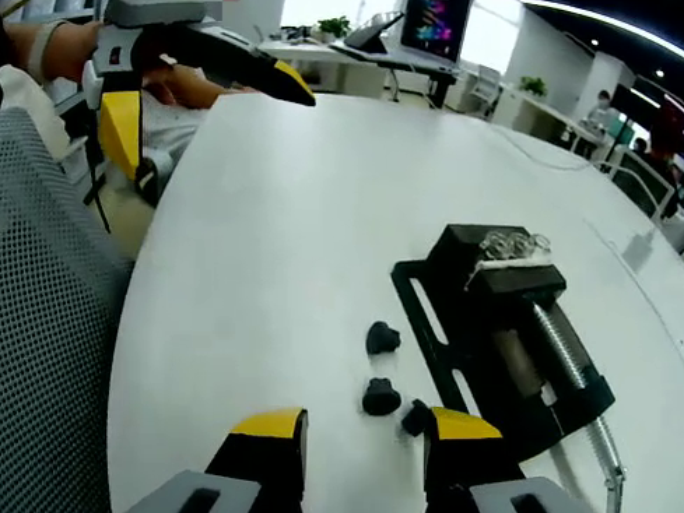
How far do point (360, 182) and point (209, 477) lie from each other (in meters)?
0.277

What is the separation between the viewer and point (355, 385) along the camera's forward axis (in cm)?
14.3

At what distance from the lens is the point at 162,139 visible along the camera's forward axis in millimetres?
670

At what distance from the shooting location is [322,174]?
0.295m

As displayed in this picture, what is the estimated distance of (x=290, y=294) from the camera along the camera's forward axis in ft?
0.591

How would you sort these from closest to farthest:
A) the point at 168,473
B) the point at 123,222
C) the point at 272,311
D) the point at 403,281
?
the point at 168,473 → the point at 272,311 → the point at 403,281 → the point at 123,222

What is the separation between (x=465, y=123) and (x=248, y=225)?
0.579 metres

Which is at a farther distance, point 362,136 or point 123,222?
point 123,222

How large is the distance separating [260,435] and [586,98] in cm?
601.6

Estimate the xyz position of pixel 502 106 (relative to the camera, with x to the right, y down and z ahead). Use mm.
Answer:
(2153, -2089, 3260)

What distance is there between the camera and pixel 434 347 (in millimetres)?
160

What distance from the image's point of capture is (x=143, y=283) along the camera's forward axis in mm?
166

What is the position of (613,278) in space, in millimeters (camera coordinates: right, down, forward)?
(346, 24, 261)

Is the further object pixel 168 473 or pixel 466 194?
pixel 466 194

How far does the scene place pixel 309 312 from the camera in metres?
0.172

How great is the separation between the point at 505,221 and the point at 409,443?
261 mm

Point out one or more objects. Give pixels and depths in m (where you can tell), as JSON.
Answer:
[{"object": "mesh chair", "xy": [11, 333]}, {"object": "vise", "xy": [502, 320], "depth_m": 0.155}]

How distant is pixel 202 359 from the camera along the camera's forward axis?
0.139 m
